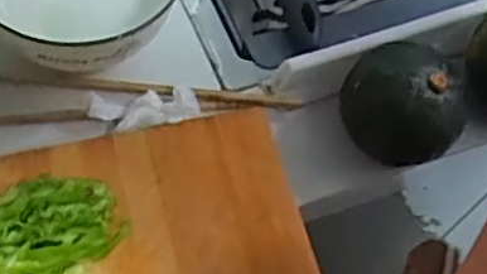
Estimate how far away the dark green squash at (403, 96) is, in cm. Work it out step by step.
Endpoints: (339, 103), (465, 103)
Physical span ~ 8.7 cm
Apparent span = 465 - 339 = 126 px
Focal length ~ 730 px
Depth = focal length * physical span / apparent span = 730 * 8.7 / 126 = 50.4 cm
